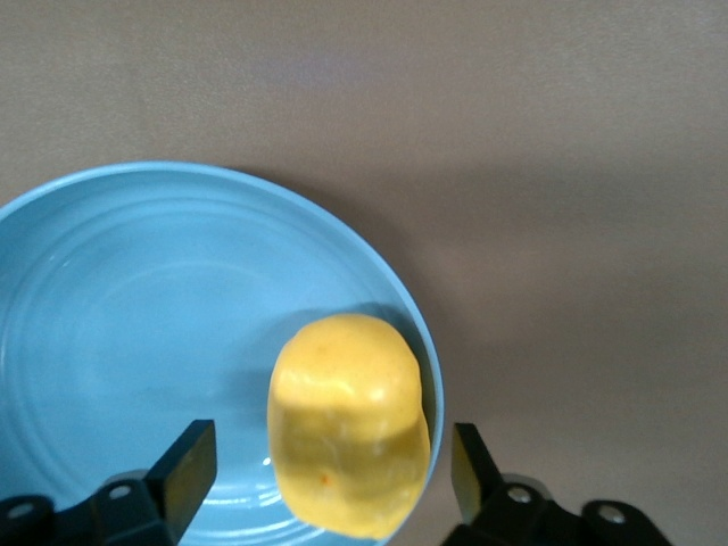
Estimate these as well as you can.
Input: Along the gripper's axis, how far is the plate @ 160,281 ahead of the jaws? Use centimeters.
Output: About 2 centimeters along the axis.
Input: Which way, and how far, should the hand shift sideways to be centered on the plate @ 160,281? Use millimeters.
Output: About 72 millimeters to the left, I think.
